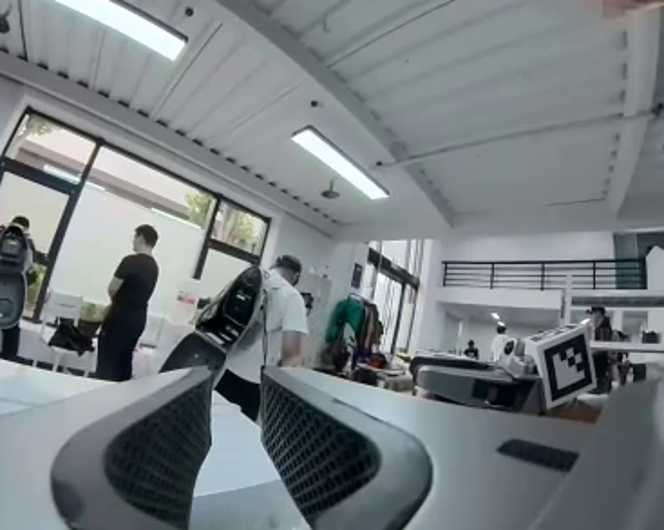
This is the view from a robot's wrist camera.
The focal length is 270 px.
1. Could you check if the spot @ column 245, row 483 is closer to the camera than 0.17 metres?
no
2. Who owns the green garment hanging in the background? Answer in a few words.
Can't tell from the photo.
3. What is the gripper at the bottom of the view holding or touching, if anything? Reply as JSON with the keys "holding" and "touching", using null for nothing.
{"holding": null, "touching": null}
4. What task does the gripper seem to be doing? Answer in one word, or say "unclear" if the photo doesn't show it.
Unclear
